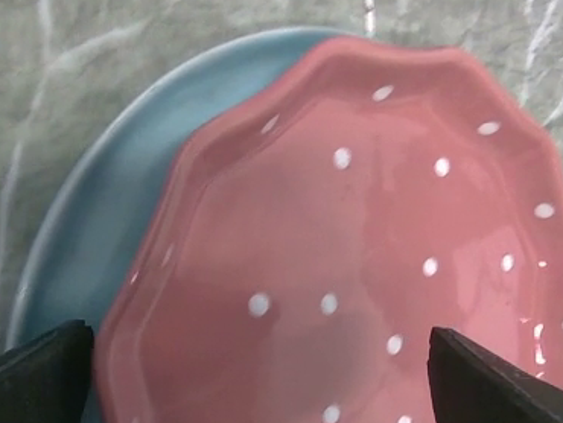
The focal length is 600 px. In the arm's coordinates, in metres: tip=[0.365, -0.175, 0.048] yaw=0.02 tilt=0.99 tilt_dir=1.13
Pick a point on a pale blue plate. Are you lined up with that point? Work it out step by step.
Pale blue plate: at (96, 221)
Spot straight below the gripper: (225, 329)
Offset right in the image ≈ -0.033 m
Offset up in the image ≈ 0.029 m
Image right, in the arm's axes = (cos(yaw), sin(yaw)) = (cos(0.02), sin(0.02)) = (1.000, 0.020)
Image up, in the arm's axes = (-sin(yaw), cos(yaw)) = (-0.020, 1.000)
Move = offset right × image right + offset up × image up = -0.033 × (1.000, 0.020) + 0.029 × (-0.020, 1.000) = (-0.034, 0.028) m
Goal = tip + move = (0.365, -0.175) + (-0.034, 0.028) = (0.331, -0.147) m
Distance to move = √((-0.034)² + 0.028²) = 0.044 m
Lined up (within 0.02 m)? 0.044 ≥ 0.02, so no
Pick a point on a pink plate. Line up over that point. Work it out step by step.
Pink plate: at (381, 201)
Spot straight below the gripper: (225, 329)
Offset right in the image ≈ 0.055 m
Offset up in the image ≈ 0.037 m
Image right, in the arm's axes = (cos(yaw), sin(yaw)) = (cos(0.02), sin(0.02)) = (1.000, 0.020)
Image up, in the arm's axes = (-sin(yaw), cos(yaw)) = (-0.020, 1.000)
Move = offset right × image right + offset up × image up = 0.055 × (1.000, 0.020) + 0.037 × (-0.020, 1.000) = (0.054, 0.038) m
Goal = tip + move = (0.365, -0.175) + (0.054, 0.038) = (0.419, -0.137) m
Distance to move = √(0.054² + 0.038²) = 0.066 m
Lined up before moving (within 0.02 m)? 0.066 ≥ 0.02, so no
